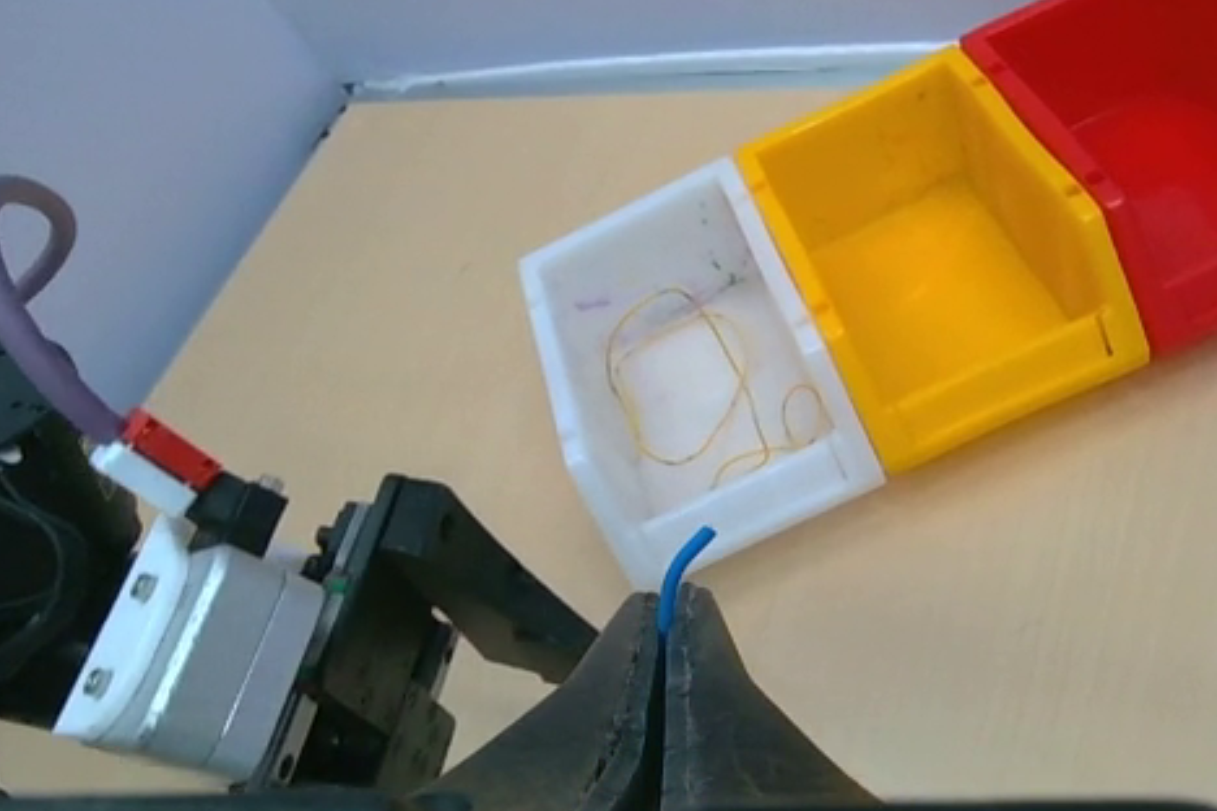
Does dragging the yellow bin at x=937, y=271 leftward take it away from the middle of the image?
No

In standard image coordinates, is the x value of the red bin at x=1197, y=126 less than half the image width?
No

